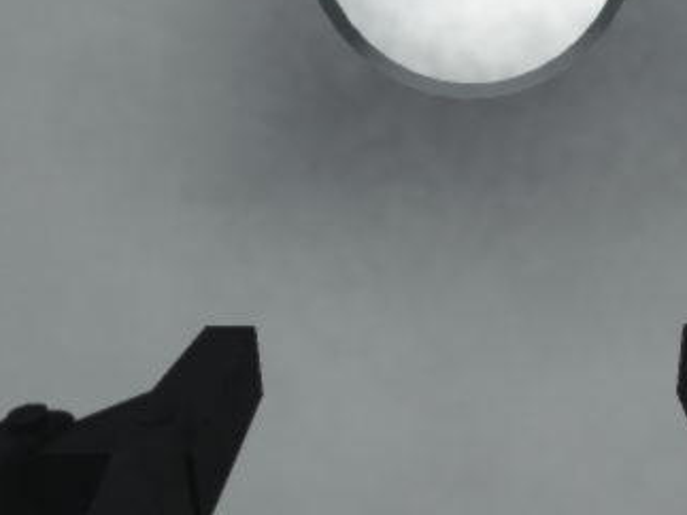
does the surface at (x=75, y=141) fall within 0.3 m of gripper tips
(A) Yes (B) No
A
